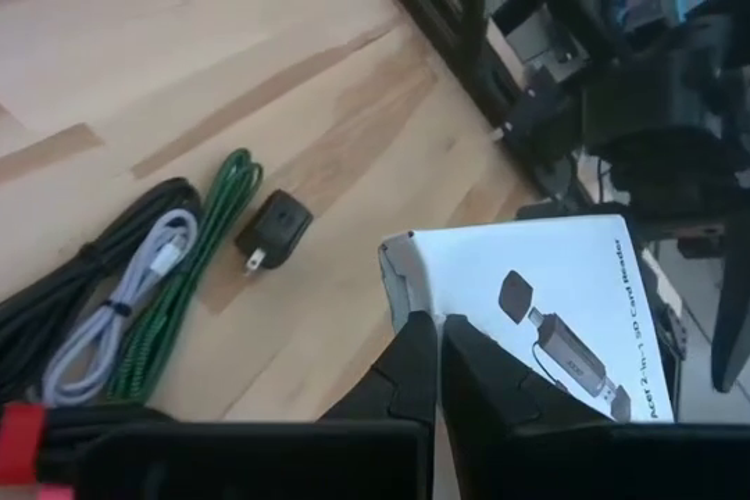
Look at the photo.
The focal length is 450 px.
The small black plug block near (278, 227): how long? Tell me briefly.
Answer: 5.4 centimetres end to end.
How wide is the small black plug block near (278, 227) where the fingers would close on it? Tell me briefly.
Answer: Roughly 3.2 centimetres.
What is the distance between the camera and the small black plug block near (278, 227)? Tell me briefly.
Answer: Approximately 28.3 centimetres.
